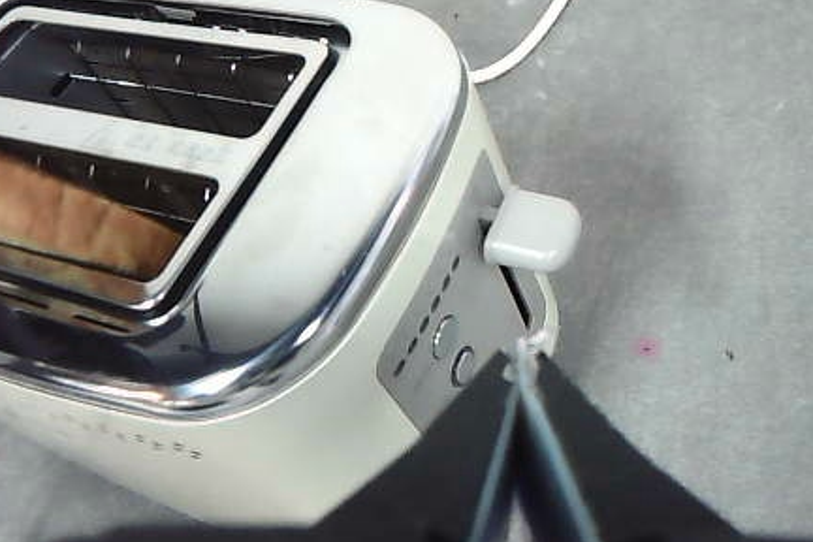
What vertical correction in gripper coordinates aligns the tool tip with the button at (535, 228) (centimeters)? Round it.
It's 4cm down in the gripper's frame.

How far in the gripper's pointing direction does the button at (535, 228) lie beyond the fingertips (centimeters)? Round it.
Around 14cm to go.

